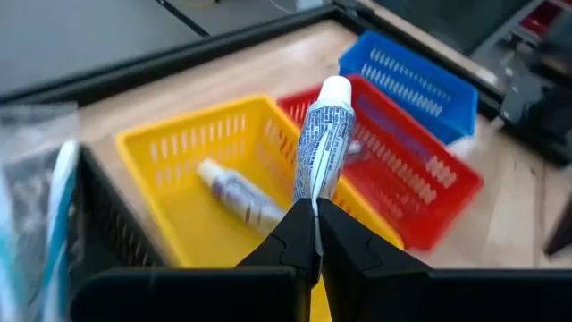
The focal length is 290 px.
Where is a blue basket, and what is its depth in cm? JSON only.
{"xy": [425, 89], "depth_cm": 36.9}
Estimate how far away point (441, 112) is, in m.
0.37
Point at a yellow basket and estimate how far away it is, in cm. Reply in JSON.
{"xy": [243, 133], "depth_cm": 23.4}
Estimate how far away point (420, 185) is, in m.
0.27
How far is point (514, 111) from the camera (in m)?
0.41
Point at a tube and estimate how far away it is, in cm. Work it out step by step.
Location: (251, 205)
Edge pixels: (227, 208), (249, 182)
Size in the image = √((249 − 227)² + (208 − 182)²) = 34 px
Physical size ≈ 2.4 cm
Depth = focal length × physical size / size in the image = 290 × 2.4 / 34 = 20.5 cm
